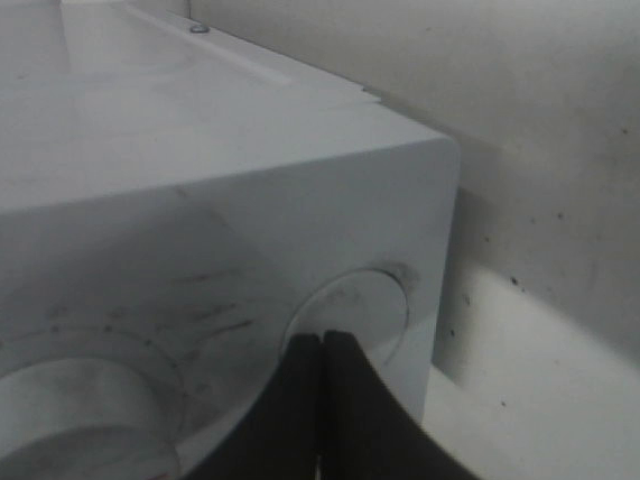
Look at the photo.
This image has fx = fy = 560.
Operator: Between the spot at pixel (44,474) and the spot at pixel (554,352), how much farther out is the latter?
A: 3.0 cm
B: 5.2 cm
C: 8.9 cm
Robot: B
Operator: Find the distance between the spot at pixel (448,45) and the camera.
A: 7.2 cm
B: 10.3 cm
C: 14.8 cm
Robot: C
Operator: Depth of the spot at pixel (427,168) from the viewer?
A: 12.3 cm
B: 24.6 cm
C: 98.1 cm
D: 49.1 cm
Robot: A
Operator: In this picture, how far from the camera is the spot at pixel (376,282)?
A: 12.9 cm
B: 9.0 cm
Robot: A
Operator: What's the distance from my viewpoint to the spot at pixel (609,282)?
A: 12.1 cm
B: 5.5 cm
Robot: A
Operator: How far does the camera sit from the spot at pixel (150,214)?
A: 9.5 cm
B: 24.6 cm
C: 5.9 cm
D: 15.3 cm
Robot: A
